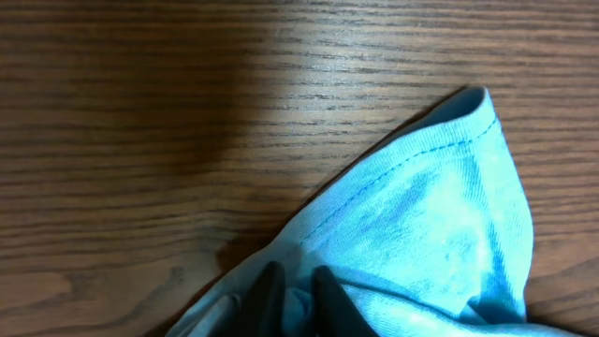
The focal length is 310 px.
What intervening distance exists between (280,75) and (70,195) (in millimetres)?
79

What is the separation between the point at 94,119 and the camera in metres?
0.09

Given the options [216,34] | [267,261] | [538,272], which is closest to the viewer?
[216,34]

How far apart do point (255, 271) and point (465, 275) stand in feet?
0.27

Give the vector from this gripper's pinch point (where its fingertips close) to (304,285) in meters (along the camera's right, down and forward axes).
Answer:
(0.002, 0.009, 0.018)

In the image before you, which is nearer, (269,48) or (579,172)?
(269,48)

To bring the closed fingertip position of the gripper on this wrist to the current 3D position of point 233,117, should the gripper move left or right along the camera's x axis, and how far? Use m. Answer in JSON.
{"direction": "left", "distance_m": 0.021}

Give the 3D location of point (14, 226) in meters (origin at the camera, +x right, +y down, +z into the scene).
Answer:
(-0.095, 0.019, 0.100)

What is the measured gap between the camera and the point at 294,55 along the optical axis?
94 millimetres

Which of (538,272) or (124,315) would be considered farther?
(538,272)

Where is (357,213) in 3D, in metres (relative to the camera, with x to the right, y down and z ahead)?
(0.021, 0.016, 0.109)

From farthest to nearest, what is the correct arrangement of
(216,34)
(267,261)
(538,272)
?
(538,272), (267,261), (216,34)

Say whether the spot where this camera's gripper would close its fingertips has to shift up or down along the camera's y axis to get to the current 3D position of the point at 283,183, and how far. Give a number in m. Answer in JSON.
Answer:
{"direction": "up", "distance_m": 0.029}

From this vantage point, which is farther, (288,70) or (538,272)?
(538,272)

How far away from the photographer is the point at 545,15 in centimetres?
10.0

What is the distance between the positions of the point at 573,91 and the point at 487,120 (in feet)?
0.13

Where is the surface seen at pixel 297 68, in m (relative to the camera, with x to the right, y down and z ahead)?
(-0.001, -0.032, 0.096)

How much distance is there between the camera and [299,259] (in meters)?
0.11

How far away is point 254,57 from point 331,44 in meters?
0.02

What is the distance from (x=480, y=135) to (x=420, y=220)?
0.04 metres

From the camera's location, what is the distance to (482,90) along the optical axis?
101 millimetres

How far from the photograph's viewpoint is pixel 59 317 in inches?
4.47

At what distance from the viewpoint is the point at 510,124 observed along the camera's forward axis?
0.11 meters

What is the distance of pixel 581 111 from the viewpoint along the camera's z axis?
11.3cm

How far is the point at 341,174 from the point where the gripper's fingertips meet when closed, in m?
0.04

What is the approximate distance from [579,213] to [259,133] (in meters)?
0.14

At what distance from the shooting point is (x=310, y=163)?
4.18 inches
